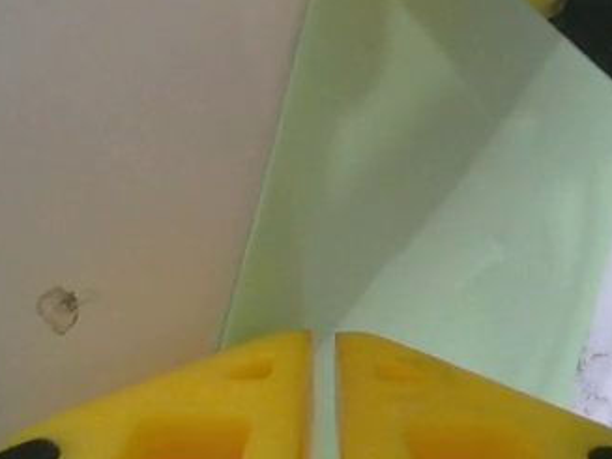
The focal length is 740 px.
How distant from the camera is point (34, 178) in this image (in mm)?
66

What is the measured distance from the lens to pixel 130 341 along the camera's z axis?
0.080 meters

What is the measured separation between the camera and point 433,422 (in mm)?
71

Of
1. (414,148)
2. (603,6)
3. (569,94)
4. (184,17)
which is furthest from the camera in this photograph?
(569,94)

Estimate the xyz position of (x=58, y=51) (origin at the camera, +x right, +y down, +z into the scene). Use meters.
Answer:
(-0.022, -0.016, 0.063)

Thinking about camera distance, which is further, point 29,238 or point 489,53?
point 489,53

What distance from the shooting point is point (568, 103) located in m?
0.129

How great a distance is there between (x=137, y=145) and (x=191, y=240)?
1.4 cm

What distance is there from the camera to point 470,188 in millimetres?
117

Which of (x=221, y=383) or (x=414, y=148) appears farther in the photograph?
(x=414, y=148)

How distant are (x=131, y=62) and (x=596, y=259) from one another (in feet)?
0.401

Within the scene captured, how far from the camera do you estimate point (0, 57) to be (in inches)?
2.37

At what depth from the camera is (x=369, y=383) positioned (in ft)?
0.252

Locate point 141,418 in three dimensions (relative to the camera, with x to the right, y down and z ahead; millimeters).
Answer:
(-15, 18, 71)

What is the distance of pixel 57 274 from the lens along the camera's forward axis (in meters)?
0.071

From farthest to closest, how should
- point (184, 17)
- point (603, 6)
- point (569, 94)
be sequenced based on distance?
point (569, 94)
point (184, 17)
point (603, 6)

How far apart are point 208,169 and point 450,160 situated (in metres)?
0.045

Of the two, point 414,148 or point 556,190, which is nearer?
point 414,148

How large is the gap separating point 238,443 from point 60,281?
0.023 metres

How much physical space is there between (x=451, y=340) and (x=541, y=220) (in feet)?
0.096

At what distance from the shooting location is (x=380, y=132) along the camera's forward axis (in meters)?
0.097

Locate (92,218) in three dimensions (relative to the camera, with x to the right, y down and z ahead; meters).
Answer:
(-0.021, -0.001, 0.072)
